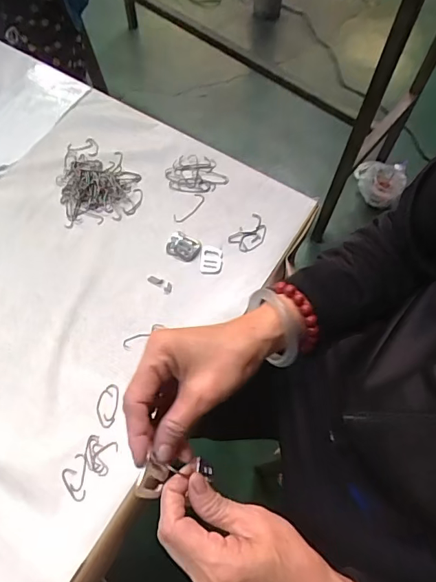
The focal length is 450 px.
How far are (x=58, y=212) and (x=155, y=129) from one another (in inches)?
6.85

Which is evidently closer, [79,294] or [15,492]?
[15,492]

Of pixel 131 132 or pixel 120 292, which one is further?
pixel 131 132

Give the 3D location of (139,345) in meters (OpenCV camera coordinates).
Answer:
(-0.085, 0.059, 0.490)

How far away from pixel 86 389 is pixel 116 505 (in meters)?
0.119

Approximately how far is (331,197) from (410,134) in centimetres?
103.7

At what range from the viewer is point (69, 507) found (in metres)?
0.426

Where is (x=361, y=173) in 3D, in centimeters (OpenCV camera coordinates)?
(47.1, -38.7, 147.1)

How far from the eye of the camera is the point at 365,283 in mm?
374

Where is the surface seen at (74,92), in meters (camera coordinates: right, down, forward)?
(-0.203, -0.281, 0.635)

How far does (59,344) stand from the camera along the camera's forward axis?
0.492 m

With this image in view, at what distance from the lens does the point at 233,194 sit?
0.579 m

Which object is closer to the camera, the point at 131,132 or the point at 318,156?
the point at 131,132

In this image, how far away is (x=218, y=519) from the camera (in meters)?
0.294

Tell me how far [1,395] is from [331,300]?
0.351 metres

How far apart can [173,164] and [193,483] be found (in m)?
0.415

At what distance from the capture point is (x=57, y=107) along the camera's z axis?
0.627 m

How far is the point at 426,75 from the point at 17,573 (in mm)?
1569

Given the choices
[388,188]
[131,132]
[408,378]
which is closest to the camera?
[408,378]

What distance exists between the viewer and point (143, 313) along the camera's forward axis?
1.654ft

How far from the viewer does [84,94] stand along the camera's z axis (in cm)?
63.6

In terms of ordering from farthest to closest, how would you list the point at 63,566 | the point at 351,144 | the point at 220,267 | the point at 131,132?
the point at 351,144
the point at 131,132
the point at 220,267
the point at 63,566

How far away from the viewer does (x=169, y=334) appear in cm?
30.8
